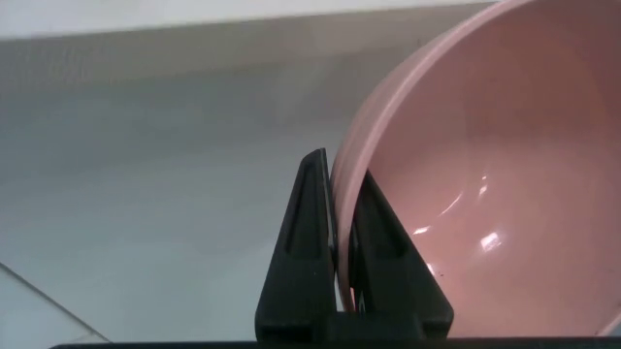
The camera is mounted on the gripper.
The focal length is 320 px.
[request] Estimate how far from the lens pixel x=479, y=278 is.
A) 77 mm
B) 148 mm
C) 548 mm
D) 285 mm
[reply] B
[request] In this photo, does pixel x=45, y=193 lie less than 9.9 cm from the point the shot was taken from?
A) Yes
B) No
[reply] B
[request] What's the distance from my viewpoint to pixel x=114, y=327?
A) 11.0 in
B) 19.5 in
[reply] A
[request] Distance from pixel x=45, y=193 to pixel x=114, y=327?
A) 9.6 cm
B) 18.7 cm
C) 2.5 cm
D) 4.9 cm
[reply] B
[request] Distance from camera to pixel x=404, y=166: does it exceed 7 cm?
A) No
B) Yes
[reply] B
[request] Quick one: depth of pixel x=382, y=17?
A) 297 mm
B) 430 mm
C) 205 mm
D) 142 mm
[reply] D
